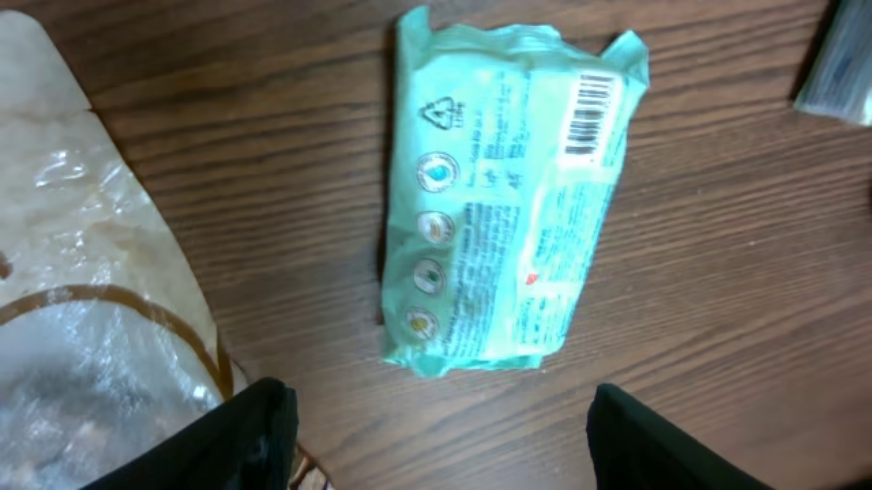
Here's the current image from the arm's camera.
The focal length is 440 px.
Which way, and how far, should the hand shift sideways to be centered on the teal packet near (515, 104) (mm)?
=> 23 millimetres to the right.
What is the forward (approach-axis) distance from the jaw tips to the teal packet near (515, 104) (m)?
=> 0.061 metres.
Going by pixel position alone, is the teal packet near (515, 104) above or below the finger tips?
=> Above.
